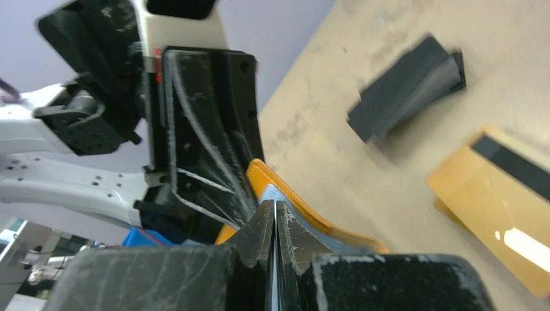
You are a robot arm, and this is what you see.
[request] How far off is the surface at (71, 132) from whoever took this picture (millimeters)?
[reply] 262 mm
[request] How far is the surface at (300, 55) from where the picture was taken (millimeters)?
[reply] 614 mm
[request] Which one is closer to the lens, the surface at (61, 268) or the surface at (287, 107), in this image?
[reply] the surface at (287, 107)
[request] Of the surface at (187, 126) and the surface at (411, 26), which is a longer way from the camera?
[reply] the surface at (411, 26)
